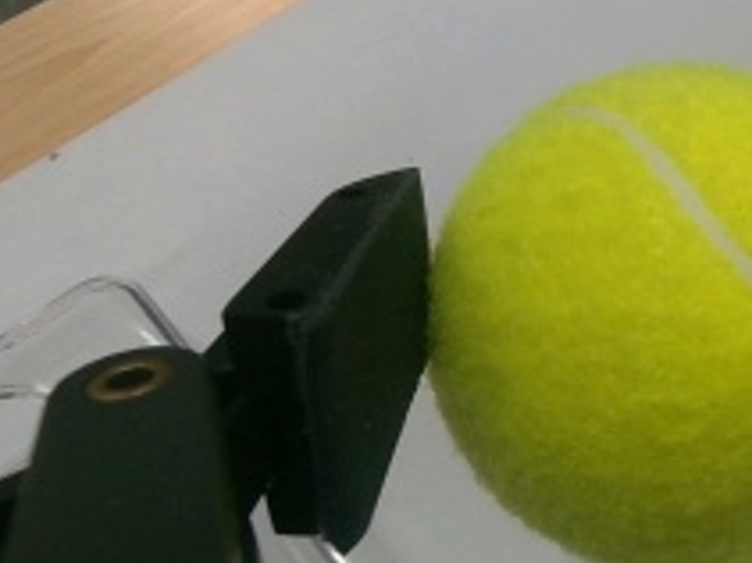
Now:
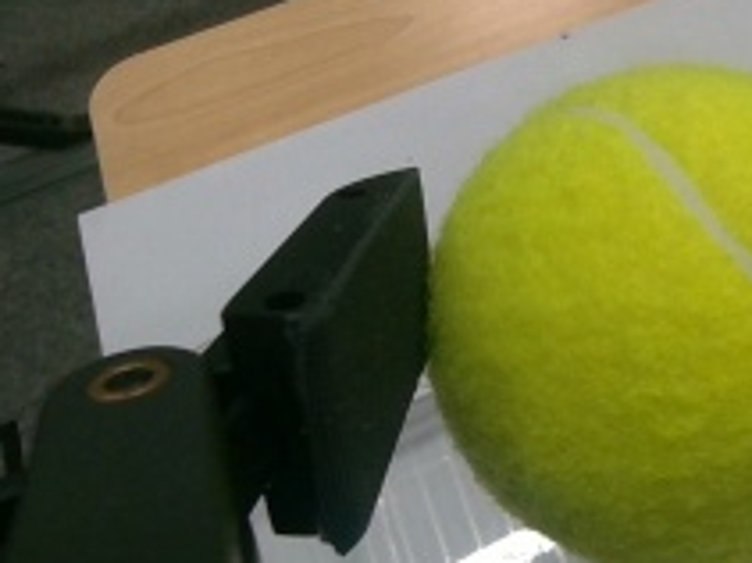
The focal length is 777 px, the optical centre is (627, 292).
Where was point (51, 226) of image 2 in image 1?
out of view
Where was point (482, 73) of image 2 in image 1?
out of view
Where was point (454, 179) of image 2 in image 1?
out of view
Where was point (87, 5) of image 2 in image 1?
out of view
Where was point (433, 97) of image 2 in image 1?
out of view
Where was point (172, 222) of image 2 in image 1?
out of view
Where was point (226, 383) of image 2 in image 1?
on the gripper
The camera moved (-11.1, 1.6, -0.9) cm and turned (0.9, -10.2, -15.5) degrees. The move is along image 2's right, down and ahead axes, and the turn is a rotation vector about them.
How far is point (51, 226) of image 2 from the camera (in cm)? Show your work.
Same point in image 1: out of view, so can't triangulate
Depth: about 112.3 cm
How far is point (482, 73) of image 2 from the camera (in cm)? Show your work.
Same point in image 1: out of view, so can't triangulate
Depth: about 31.6 cm
